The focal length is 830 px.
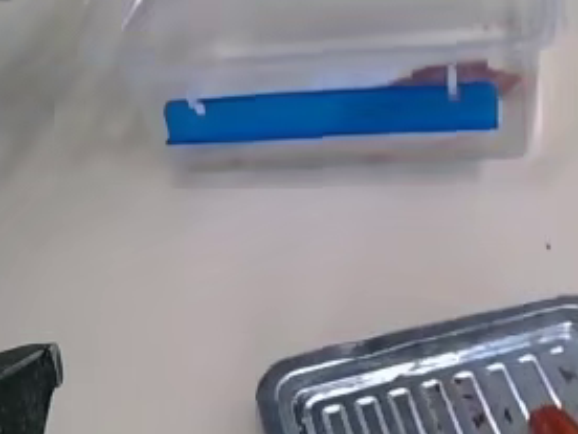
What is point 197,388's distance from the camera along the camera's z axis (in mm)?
317

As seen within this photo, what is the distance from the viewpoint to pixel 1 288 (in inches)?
14.88

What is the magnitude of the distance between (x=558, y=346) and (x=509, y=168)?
10.7 centimetres

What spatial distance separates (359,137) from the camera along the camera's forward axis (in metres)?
0.355

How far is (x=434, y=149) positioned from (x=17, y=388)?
318 mm

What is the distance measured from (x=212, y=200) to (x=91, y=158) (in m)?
0.085

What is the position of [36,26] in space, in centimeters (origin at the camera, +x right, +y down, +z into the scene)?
(-16.7, -12.5, 56.7)

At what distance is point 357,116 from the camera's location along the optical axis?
352mm

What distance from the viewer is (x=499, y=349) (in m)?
0.301

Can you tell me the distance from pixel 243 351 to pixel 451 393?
8.5 centimetres

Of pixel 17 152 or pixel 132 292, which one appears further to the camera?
pixel 17 152

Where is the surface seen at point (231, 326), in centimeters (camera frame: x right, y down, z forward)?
(-2.3, 4.5, 33.7)

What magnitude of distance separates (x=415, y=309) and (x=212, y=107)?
4.91 inches

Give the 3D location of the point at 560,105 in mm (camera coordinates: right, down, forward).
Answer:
(131, -53, 402)

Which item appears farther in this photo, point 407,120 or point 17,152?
point 17,152

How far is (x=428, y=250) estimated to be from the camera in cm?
35.0

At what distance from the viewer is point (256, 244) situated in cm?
37.2

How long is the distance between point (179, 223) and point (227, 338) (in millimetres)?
79

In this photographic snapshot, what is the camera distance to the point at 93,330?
350 mm

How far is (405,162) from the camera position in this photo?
395 millimetres
